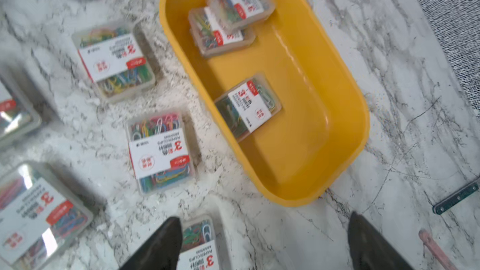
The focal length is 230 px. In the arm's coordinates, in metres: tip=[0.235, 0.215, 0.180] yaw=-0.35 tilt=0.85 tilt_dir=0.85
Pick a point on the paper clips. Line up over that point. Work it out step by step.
Paper clips: at (247, 106)
Going straight down, the gripper lands at: (208, 199)
Gap right in the image ≈ 0.030 m
Gap up in the image ≈ 0.093 m
Image right, in the arm's axes = (cos(yaw), sin(yaw)) = (cos(-0.35), sin(-0.35)) = (0.939, -0.343)
Image up, in the arm's axes = (-sin(yaw), cos(yaw)) = (0.343, 0.939)
Move = gap right × image right + gap up × image up = 0.030 × (0.939, -0.343) + 0.093 × (0.343, 0.939) = (0.060, 0.077) m
Target = tip + move = (0.235, 0.215) + (0.060, 0.077) = (0.295, 0.292) m
Length of the move = √(0.060² + 0.077²) = 0.098 m
Already lined up (within 0.02 m)? 0.098 ≥ 0.02, so no
